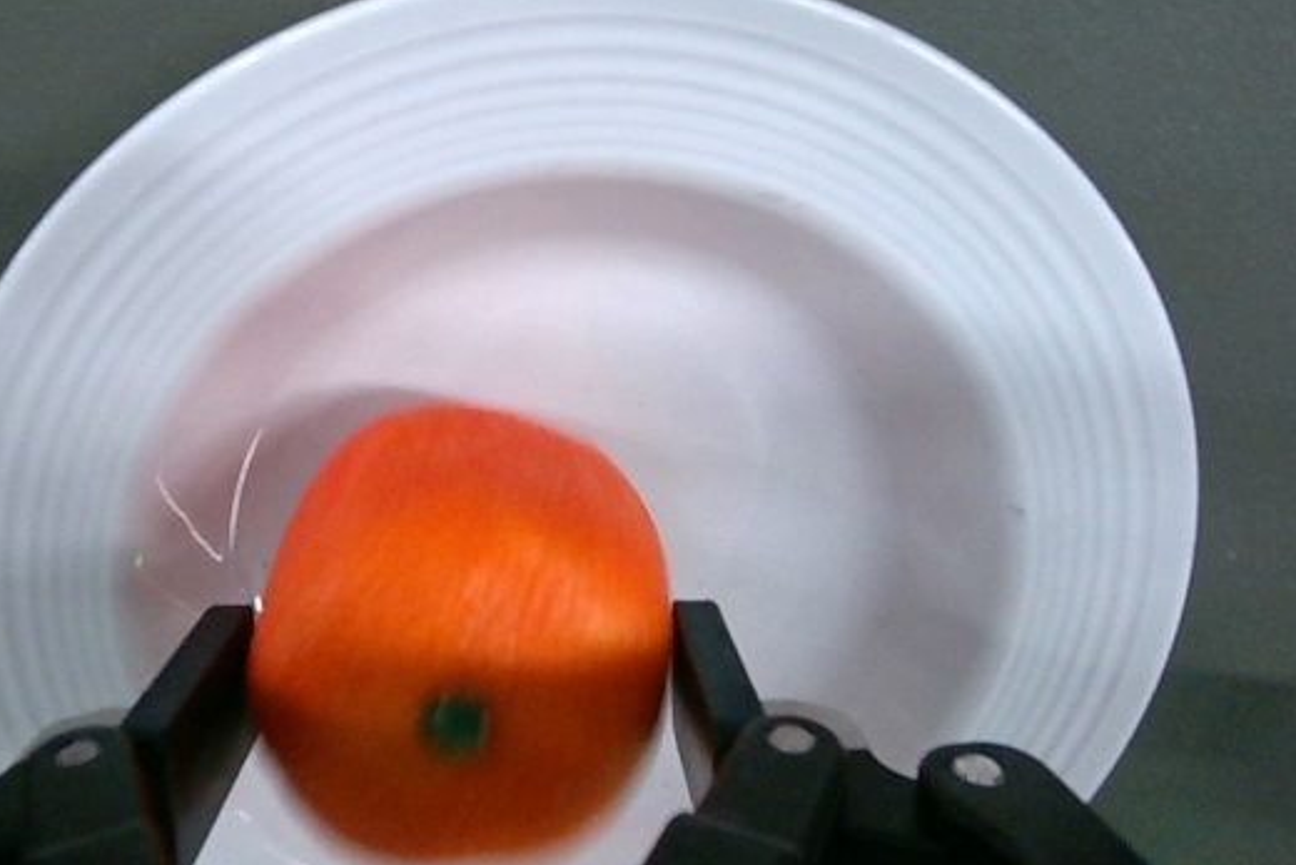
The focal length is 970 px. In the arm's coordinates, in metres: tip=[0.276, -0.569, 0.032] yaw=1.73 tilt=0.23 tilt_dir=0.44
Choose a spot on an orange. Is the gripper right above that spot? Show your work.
Orange: pixel (457, 659)
Spot straight below the gripper: (465, 685)
Gap right in the image ≈ 0.000 m
Gap up in the image ≈ 0.026 m
Image right, in the arm's axes = (cos(yaw), sin(yaw)) = (cos(1.73), sin(1.73)) = (-0.159, 0.987)
Image up, in the arm's axes = (-sin(yaw), cos(yaw)) = (-0.987, -0.159)
Move = gap right × image right + gap up × image up = 0.000 × (-0.159, 0.987) + 0.026 × (-0.987, -0.159) = (-0.026, -0.004) m
New position = tip + move = (0.276, -0.569) + (-0.026, -0.004) = (0.250, -0.573) m
Length of the move = √((-0.026)² + (-0.004)²) = 0.026 m
Lined up (within 0.02 m)? 0.026 ≥ 0.02, so no
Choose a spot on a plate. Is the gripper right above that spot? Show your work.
Plate: pixel (968, 233)
Spot straight below the gripper: (465, 685)
Gap right in the image ≈ 0.084 m
Gap up in the image ≈ 0.074 m
Image right, in the arm's axes = (cos(yaw), sin(yaw)) = (cos(1.73), sin(1.73)) = (-0.159, 0.987)
Image up, in the arm's axes = (-sin(yaw), cos(yaw)) = (-0.987, -0.159)
Move = gap right × image right + gap up × image up = 0.084 × (-0.159, 0.987) + 0.074 × (-0.987, -0.159) = (-0.086, 0.071) m
New position = tip + move = (0.276, -0.569) + (-0.086, 0.071) = (0.190, -0.498) m
Length of the move = √((-0.086)² + 0.071²) = 0.112 m
Lined up (within 0.02 m)? 0.112 ≥ 0.02, so no
